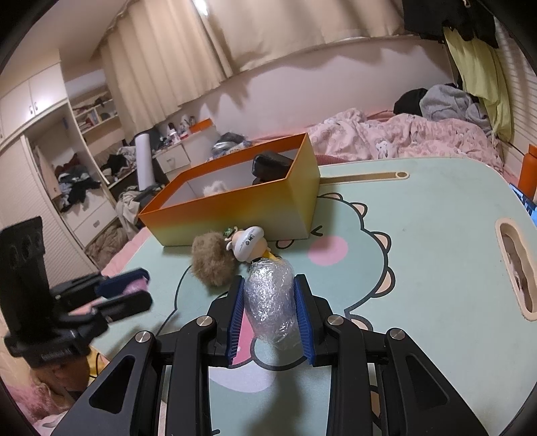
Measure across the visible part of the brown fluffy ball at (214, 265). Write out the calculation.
Actual size ~ 5.1 cm
Edge pixels: (214, 232), (214, 285)
Size in pixels = 285 - 232 = 53 px
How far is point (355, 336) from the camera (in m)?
0.066
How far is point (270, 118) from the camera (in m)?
1.384
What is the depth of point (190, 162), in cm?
141.0
